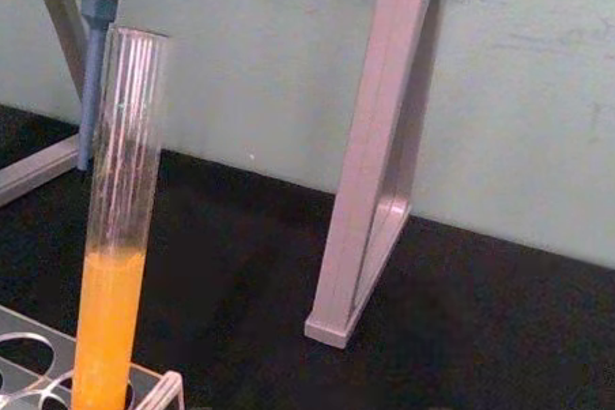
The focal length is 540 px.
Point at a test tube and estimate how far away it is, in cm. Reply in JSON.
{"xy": [128, 138], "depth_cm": 13.8}
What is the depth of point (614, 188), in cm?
38.0
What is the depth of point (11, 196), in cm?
40.8
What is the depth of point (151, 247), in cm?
37.7
